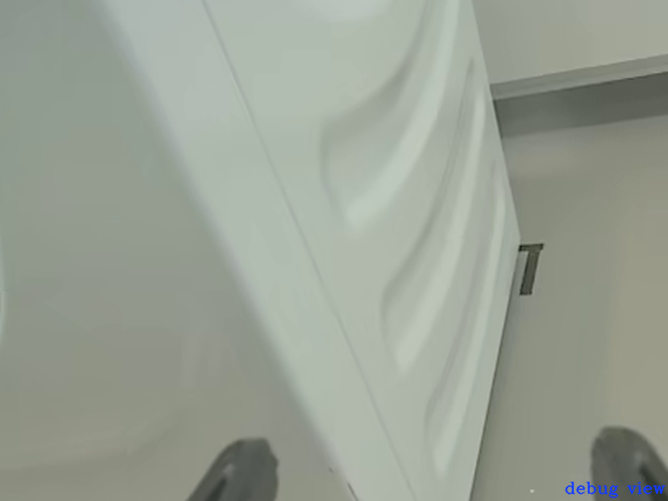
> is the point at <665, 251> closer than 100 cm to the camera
Yes.
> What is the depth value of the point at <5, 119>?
29.0 cm.
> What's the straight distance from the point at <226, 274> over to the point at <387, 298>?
15.1 cm.
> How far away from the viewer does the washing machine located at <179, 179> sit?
28.5 cm.
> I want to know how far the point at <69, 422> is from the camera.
39.8 cm.
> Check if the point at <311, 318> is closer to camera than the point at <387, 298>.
Yes.
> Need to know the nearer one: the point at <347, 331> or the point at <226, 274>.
The point at <226, 274>.
